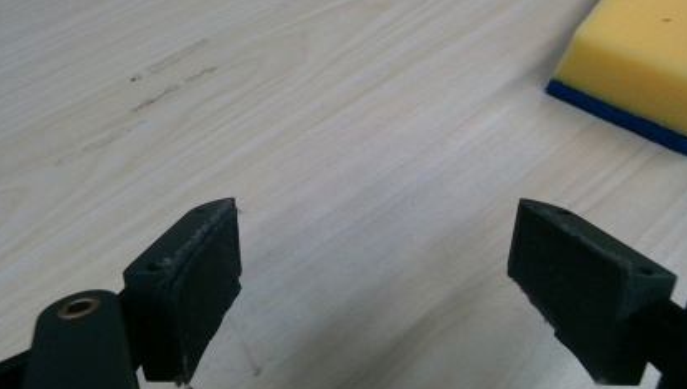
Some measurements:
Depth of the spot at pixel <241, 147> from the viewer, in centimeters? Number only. 18.0
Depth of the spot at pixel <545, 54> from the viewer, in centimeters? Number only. 19.2
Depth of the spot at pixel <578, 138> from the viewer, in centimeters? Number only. 16.5
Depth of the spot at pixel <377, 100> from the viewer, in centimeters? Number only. 18.6
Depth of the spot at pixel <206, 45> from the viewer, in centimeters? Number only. 22.0
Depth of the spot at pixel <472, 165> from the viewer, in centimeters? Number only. 16.3
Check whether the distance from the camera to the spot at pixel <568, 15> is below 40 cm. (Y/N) Y
